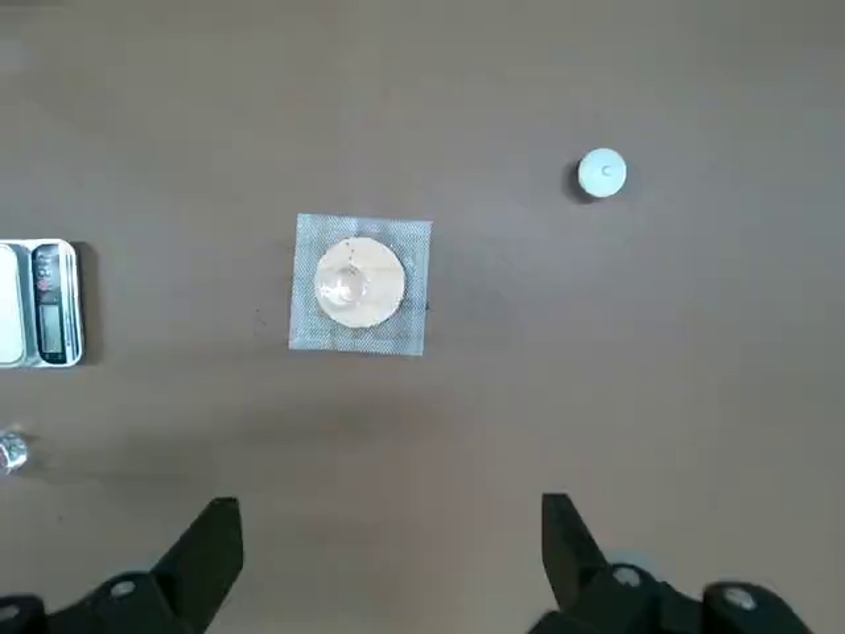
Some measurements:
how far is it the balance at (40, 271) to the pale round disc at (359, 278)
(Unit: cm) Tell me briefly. Between the balance at (40, 271) and the pale round disc at (359, 278), the distance is 40.0 centimetres.
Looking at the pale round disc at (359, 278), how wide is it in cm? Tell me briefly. The breadth of the pale round disc at (359, 278) is about 8.2 centimetres.
